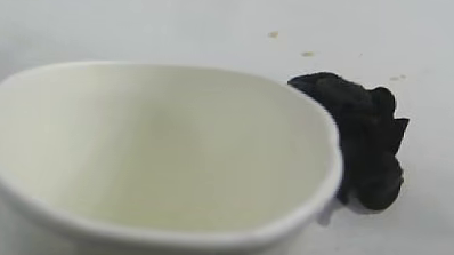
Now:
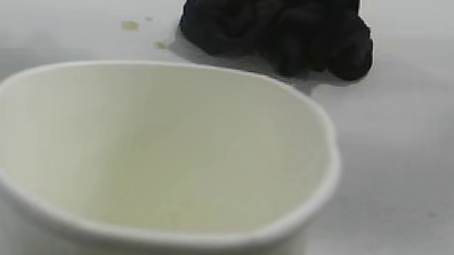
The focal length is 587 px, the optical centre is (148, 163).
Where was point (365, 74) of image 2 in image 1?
[389, 205]
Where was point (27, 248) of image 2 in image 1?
on the gripper
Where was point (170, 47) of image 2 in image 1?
hidden
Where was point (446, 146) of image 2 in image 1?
out of view
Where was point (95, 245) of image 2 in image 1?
moved
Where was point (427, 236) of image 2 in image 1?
out of view
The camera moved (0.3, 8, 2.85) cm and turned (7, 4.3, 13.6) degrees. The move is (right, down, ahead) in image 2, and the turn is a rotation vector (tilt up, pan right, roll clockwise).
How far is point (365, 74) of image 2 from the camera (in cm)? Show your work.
In image 1: (389, 205)
Lens distortion: small
Without the rotation = (389, 205) rotated by (-7, -4.3, -13.6) degrees = (353, 223)
Shift in y = 223 - 74 = 149 px
Pixels from centre = 223 - 163 = 60 px
Depth = (focal length * move down - pixels from centre * move ahead) / shift = (587 * 8 - 60 * 2.85) / 149 = (4696 - 171) / 149 = 4525 / 149 = 30.4 cm
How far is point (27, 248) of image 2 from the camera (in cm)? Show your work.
In image 1: it moves with the camera, so can't triangulate
Depth ≈ 8.1 cm
